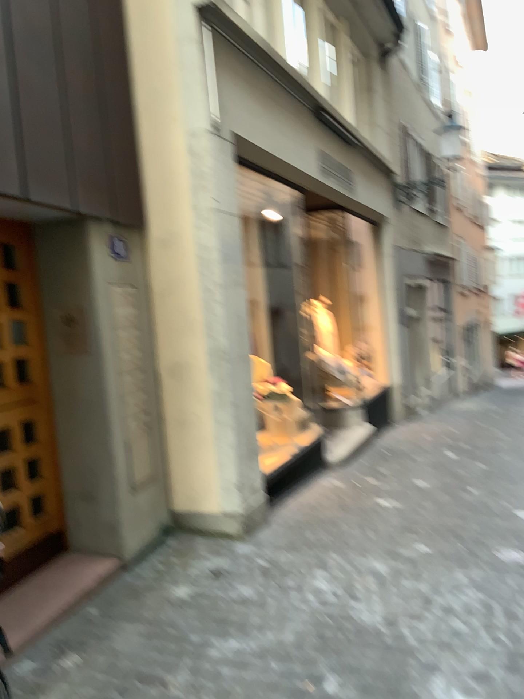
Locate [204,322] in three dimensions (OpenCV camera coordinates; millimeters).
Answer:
(-405, -175, 4062)

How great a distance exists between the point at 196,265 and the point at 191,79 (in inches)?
48.8

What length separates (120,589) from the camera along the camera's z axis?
342 cm

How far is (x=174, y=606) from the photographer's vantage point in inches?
126

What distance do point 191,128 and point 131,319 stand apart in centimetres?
136

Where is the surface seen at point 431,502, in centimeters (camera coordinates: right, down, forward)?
(138, 127, 479)

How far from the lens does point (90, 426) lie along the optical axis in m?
3.69

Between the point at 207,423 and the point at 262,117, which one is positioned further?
the point at 262,117

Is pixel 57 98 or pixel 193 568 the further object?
pixel 193 568

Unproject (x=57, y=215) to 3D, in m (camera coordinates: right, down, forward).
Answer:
(-1.21, -0.78, 3.45)

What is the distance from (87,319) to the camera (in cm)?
363

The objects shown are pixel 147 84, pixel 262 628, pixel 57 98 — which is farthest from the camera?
pixel 147 84

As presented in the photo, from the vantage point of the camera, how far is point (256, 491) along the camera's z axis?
429cm

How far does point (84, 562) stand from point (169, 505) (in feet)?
2.63

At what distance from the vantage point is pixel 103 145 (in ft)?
12.0

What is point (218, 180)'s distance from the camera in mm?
4027

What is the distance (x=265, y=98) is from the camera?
4.75 metres

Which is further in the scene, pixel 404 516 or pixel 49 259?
pixel 404 516

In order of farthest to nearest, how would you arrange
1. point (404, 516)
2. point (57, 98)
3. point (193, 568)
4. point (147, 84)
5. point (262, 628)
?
1. point (404, 516)
2. point (147, 84)
3. point (193, 568)
4. point (57, 98)
5. point (262, 628)

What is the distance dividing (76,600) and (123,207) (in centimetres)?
240

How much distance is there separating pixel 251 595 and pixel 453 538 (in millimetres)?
1588

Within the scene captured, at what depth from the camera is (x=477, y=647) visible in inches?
106

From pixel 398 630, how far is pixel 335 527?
1487mm
